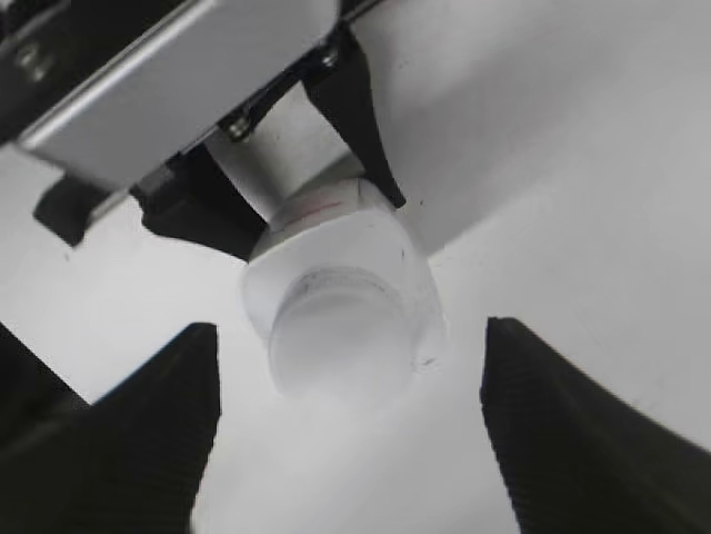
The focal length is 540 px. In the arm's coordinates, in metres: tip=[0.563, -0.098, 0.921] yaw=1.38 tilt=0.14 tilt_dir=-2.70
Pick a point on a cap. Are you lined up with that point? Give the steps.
Cap: at (339, 333)
Spot straight below the gripper: (359, 307)
Gap right in the picture ≈ -0.006 m
Gap up in the picture ≈ -0.007 m
Picture right, in the arm's axes = (cos(yaw), sin(yaw)) = (cos(1.38), sin(1.38)) = (0.190, 0.982)
Picture up, in the arm's axes = (-sin(yaw), cos(yaw)) = (-0.982, 0.190)
Move = gap right × picture right + gap up × picture up = -0.006 × (0.190, 0.982) + (-0.007) × (-0.982, 0.190) = (0.006, -0.007) m
New position = tip + move = (0.563, -0.098) + (0.006, -0.007) = (0.569, -0.105) m
Distance to move = √(0.006² + (-0.007)²) = 0.009 m
Lined up (within 0.02 m)? 0.009 < 0.02, so yes
